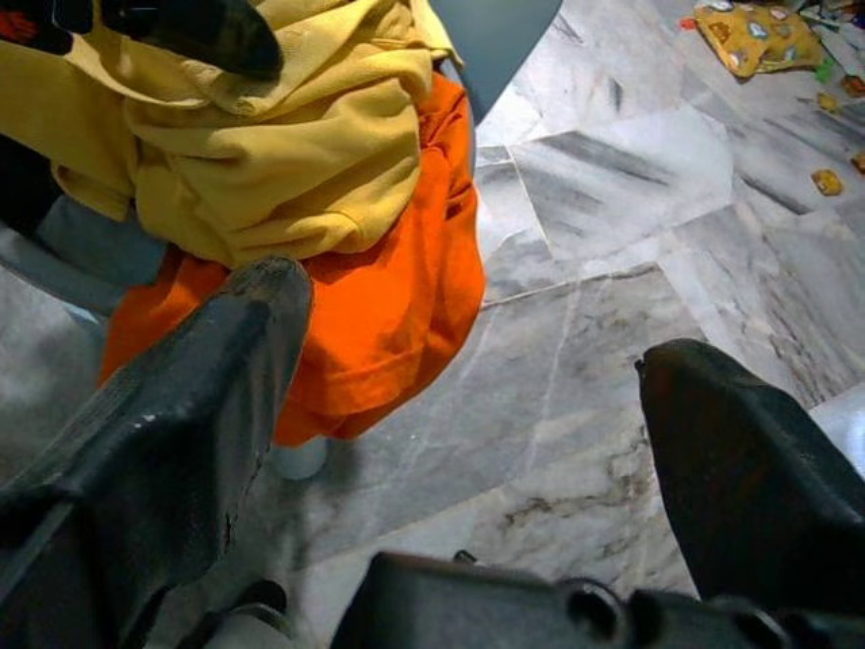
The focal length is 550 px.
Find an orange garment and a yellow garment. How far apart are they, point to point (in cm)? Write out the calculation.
Orange garment: pixel (395, 304), depth ≈ 27.4 cm
Yellow garment: pixel (241, 169), depth ≈ 23.2 cm
Gap in the image plane ≈ 8.4 cm
Depth gap = 27.4 − 23.2 = 4.2 cm
Total distance = √(gap in the image plane² + depth gap²) = √(8.4² + 4.2²) = 9.4 cm
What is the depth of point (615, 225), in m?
1.133
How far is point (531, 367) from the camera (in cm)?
95.0
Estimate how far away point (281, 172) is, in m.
0.237
